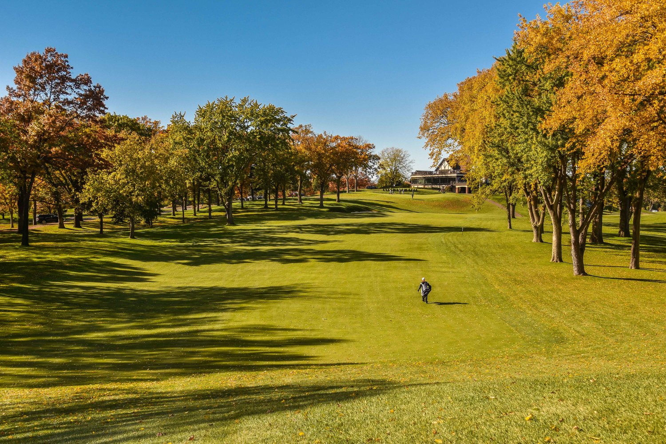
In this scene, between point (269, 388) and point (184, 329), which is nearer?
point (269, 388)

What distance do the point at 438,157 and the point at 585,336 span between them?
154ft

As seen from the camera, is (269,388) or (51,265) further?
(51,265)

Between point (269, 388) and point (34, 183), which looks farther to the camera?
point (34, 183)

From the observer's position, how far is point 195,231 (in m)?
56.0

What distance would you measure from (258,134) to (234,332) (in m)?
47.6

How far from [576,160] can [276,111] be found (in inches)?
1869

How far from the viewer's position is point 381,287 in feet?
92.9

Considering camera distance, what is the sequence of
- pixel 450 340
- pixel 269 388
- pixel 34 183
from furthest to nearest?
pixel 34 183 > pixel 450 340 > pixel 269 388

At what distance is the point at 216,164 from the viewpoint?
59.6 metres

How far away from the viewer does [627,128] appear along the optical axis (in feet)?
72.6

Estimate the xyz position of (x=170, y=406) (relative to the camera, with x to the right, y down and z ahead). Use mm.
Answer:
(-4616, 5235, 10508)

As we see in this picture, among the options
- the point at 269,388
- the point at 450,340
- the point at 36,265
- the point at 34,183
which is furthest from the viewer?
the point at 34,183

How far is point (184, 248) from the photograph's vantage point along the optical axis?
44562mm

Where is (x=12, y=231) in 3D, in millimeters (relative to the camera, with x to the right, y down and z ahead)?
(-43854, 1305, 50500)

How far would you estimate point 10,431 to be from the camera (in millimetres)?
8828

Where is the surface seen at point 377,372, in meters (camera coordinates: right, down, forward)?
(1.64, 5.55, 13.61)

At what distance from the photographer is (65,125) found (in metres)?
39.9

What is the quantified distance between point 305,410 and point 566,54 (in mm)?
27183

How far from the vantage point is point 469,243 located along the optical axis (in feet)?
147

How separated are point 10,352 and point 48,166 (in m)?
33.3

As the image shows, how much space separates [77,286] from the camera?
2775 centimetres

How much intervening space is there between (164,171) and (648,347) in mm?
60126
